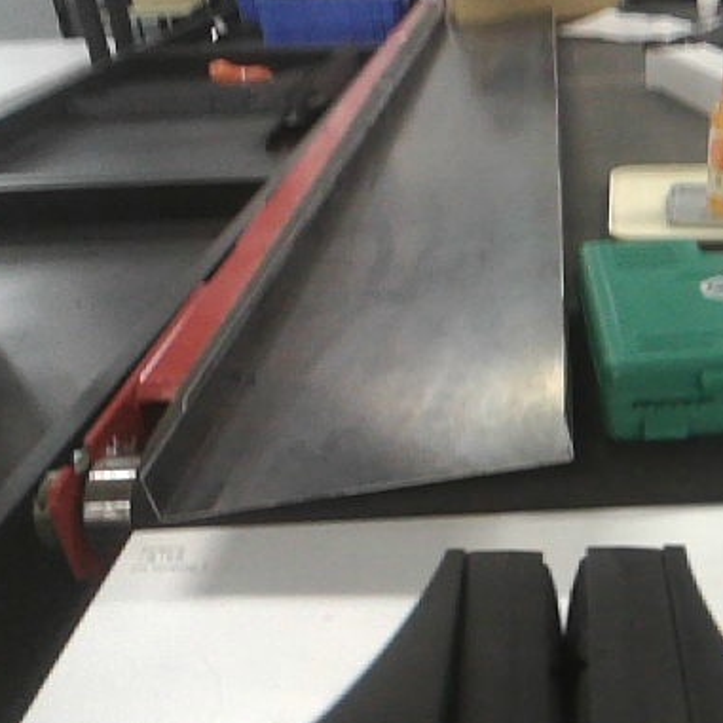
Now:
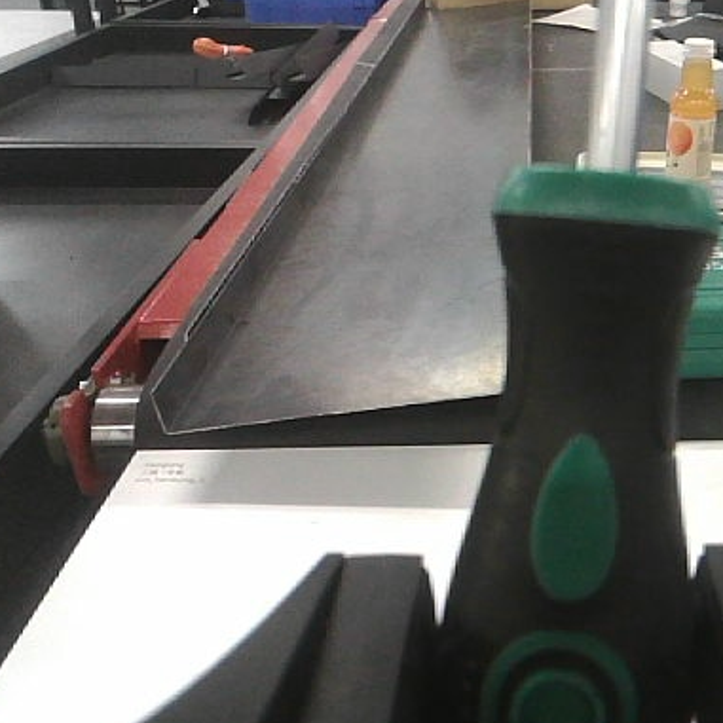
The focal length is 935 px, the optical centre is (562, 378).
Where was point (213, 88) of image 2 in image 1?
[229, 115]
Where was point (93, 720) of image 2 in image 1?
out of view
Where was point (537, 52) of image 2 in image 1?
[563, 64]
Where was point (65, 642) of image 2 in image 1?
out of view
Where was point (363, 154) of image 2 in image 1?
[382, 182]
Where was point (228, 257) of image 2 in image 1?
[235, 305]
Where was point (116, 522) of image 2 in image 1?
[106, 624]
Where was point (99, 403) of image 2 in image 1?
[93, 478]
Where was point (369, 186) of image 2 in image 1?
[388, 218]
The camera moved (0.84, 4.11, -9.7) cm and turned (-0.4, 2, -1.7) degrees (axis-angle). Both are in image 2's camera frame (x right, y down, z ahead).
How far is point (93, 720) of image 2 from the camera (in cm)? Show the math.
Match in image 1: out of view, so can't triangulate
Estimated depth: about 56.6 cm
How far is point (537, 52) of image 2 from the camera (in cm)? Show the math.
Match in image 1: (563, 64)
Lens distortion: small
Without the rotation = (563, 64) rotated by (0.4, -2, 1.7) degrees = (540, 56)
Shift in y = 56 - 52 = 4 px, too small to triangulate
Estimated depth: about 210.9 cm
